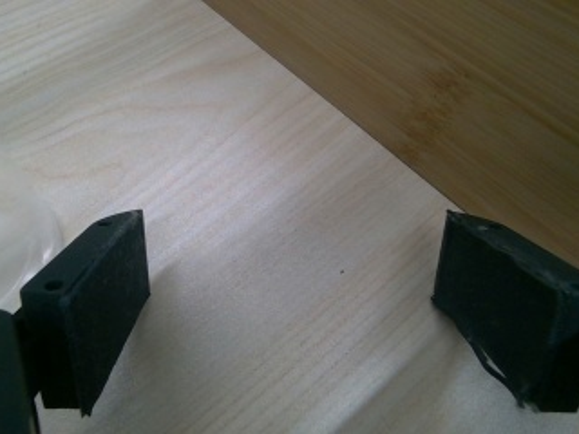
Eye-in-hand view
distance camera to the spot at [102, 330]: 6.7 centimeters
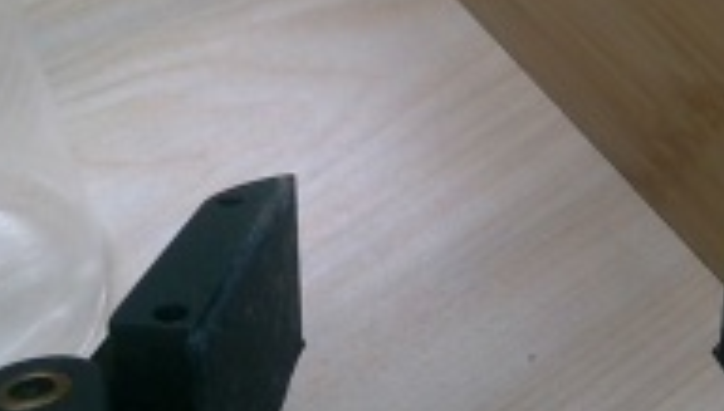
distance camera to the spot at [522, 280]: 15.2 centimeters
